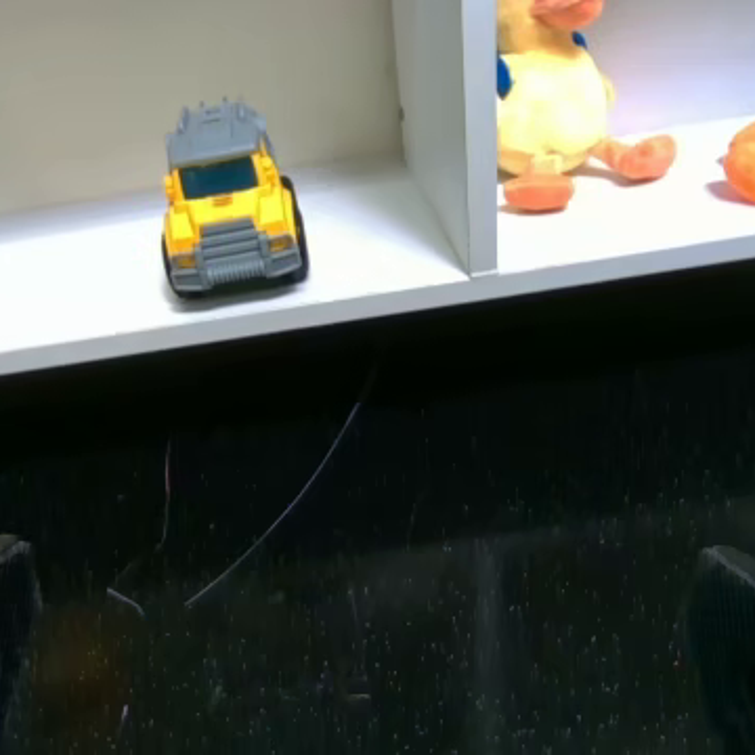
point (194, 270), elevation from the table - 12.0 cm
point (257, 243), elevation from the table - 12.7 cm
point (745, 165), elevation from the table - 12.0 cm
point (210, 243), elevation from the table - 13.0 cm
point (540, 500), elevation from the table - 0.0 cm
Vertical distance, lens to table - 23.0 cm
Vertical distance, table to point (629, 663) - 0.0 cm
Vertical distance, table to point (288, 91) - 15.0 cm
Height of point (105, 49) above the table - 19.0 cm
